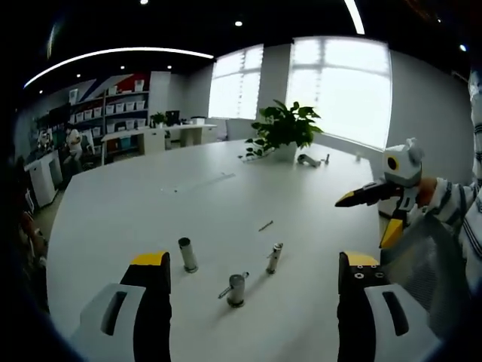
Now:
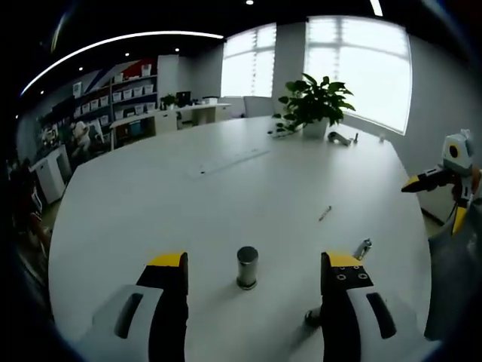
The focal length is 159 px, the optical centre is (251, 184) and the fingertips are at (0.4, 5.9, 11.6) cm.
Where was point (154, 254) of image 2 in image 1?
[136, 256]
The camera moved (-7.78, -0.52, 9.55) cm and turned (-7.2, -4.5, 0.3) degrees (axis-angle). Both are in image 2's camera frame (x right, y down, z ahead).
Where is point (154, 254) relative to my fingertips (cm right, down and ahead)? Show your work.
In image 1: (136, 256)
Lens distortion: too large to triangulate
Depth by eye ≈ 18.4 cm
Right of the camera ≈ -14.2 cm
Down from the camera ≈ 10.3 cm
From the fingertips = (right, down, depth) − fingertips = (-14.2, 10.3, 18.4) − (0.4, 5.9, 11.6) = (-14.6, 4.4, 6.8) cm
Between the fingers? no
